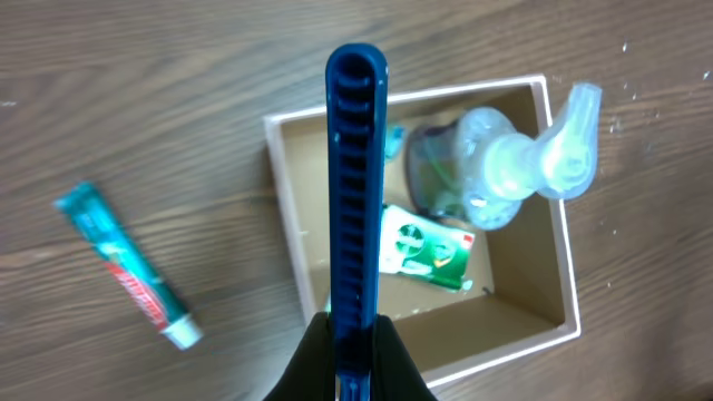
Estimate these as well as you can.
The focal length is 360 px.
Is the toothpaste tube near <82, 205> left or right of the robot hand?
Left.

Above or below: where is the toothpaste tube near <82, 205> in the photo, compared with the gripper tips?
Above.

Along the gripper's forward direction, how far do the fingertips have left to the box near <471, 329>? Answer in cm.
Around 15.3 centimetres.

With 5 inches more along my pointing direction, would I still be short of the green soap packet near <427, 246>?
Yes.

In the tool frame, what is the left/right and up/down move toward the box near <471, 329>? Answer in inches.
Right by 3.7 inches and down by 6.1 inches.

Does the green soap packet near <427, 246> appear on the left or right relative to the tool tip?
Right.

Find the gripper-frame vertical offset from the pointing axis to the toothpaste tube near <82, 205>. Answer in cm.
Down by 4.8 centimetres.

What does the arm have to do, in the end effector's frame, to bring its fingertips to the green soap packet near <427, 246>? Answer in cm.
Right by 5.9 centimetres, down by 9.8 centimetres and forward by 19.0 centimetres.

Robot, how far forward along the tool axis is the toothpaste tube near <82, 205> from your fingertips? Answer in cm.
Around 16.7 centimetres.

